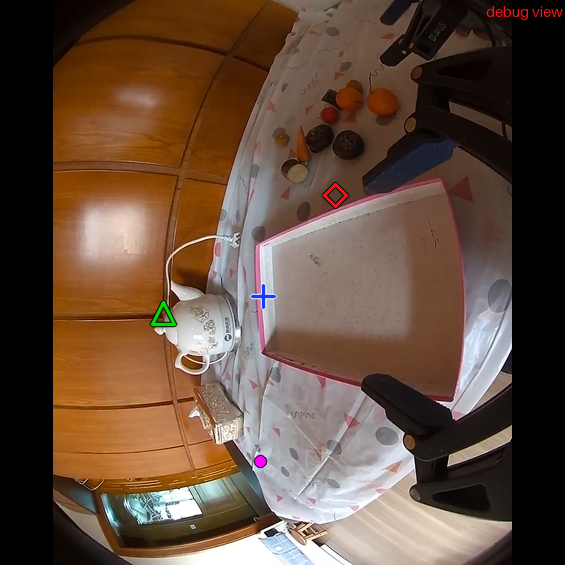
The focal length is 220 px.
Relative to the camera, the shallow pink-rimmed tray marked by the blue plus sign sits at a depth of 34 cm.
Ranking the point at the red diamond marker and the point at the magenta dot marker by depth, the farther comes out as the point at the magenta dot marker.
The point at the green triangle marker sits 50 cm from the camera.
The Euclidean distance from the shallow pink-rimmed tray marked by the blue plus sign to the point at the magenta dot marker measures 47 cm.
